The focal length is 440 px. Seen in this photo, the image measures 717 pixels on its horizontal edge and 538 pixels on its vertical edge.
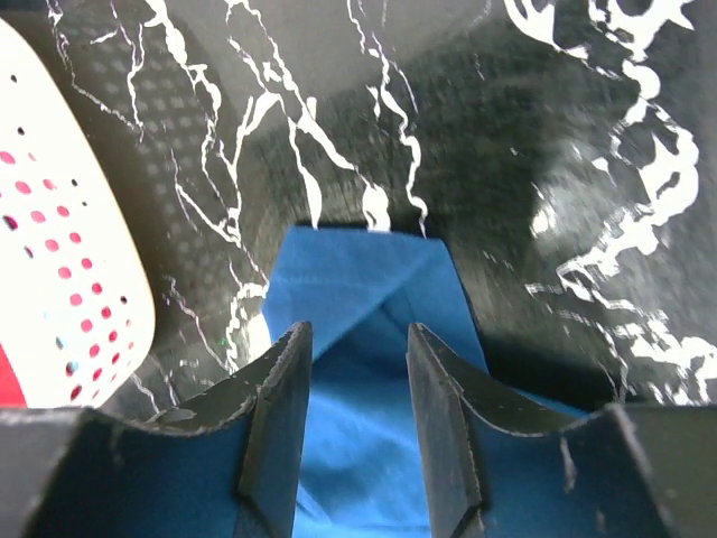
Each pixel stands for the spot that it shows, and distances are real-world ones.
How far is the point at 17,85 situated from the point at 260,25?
0.107 metres

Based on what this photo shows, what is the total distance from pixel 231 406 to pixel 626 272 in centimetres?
15.2

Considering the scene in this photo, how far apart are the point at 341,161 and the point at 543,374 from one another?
12.4cm

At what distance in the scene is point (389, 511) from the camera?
216mm

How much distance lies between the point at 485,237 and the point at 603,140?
5.3cm

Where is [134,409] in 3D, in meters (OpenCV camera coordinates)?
(-0.142, 0.085, 0.271)

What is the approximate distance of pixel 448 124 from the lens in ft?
0.540

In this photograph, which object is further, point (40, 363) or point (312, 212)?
point (312, 212)

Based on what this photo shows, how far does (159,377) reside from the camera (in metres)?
0.255

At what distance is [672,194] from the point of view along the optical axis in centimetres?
15.1

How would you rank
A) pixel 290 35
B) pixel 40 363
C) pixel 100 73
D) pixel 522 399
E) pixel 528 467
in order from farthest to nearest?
1. pixel 100 73
2. pixel 290 35
3. pixel 40 363
4. pixel 522 399
5. pixel 528 467

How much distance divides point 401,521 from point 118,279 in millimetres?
177

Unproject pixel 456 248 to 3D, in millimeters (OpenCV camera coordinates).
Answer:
(38, -10, 179)

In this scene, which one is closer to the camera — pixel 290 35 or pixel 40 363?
pixel 40 363

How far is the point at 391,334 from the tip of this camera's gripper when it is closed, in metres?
0.046

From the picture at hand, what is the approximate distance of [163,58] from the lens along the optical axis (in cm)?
18.8

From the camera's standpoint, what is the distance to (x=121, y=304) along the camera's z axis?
200mm

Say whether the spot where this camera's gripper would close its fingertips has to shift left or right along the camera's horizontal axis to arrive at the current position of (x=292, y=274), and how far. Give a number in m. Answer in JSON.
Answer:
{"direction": "left", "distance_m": 0.028}

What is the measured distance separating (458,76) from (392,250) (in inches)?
2.74

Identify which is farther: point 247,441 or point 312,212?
point 312,212

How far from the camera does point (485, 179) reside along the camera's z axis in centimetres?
16.7

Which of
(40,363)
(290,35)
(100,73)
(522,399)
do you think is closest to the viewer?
(522,399)

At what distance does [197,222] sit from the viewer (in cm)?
21.1

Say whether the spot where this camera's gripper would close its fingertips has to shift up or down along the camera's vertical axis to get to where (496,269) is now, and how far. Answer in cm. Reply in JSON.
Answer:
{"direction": "up", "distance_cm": 2.1}

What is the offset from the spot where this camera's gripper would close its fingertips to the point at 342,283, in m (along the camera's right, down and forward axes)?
(-0.007, -0.016, 0.031)

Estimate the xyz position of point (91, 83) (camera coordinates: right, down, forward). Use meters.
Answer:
(-0.127, -0.089, 0.202)

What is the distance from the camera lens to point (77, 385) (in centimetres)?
17.1
